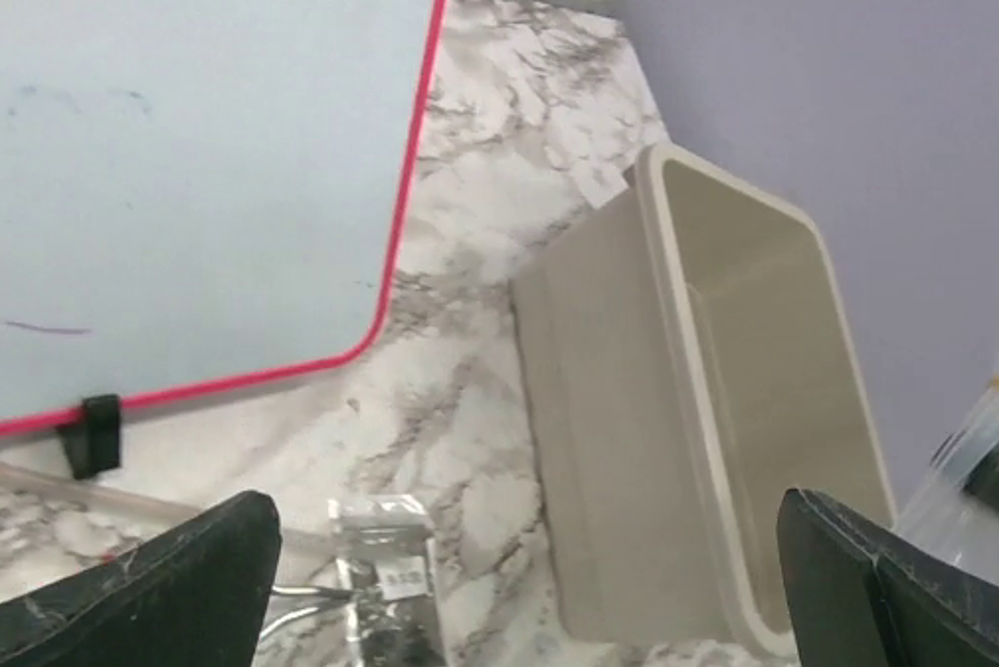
If the whiteboard located at (74, 113) were dragged vertically to the bottom of the photo, would the bottom-right quarter contain it?
No.
If the photo were rotated 360 degrees, which side would the whiteboard located at (74, 113) end up on, right or left?
Left.
